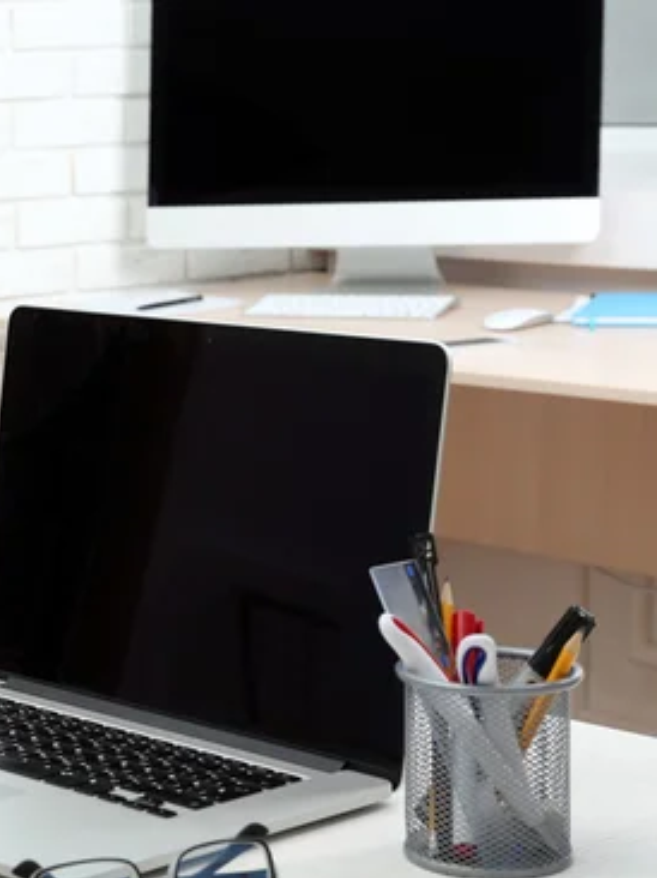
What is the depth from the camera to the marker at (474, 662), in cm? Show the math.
Opposite edges: (477, 633), (477, 685)
Physical span across the view ≈ 2.7 cm
Span in the image = 685 − 633 = 52 px
Focal length ≈ 4000 px
Depth = focal length × physical span / span in the image = 4000 × 2.7 / 52 = 207.7 cm
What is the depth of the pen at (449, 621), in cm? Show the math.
Opposite edges: (444, 581), (453, 650)
Physical span across the view ≈ 3.6 cm
Span in the image = √((453 − 444)² + (650 − 581)²) = 70 px
Depth = focal length × physical span / span in the image = 4000 × 3.6 / 70 = 205.7 cm
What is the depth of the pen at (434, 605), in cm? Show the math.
Opposite edges: (421, 533), (452, 676)
Physical span across the view ≈ 7.7 cm
Span in the image = √((452 − 421)² + (676 − 533)²) = 146 px
Depth = focal length × physical span / span in the image = 4000 × 7.7 / 146 = 211.0 cm
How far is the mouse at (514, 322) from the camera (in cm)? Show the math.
Opposite edges: (482, 324), (554, 316)
Physical span across the view ≈ 7.5 cm
Span in the image = √((554 − 482)² + (324 − 316)²) = 72 px
Depth = focal length × physical span / span in the image = 4000 × 7.5 / 72 = 416.7 cm
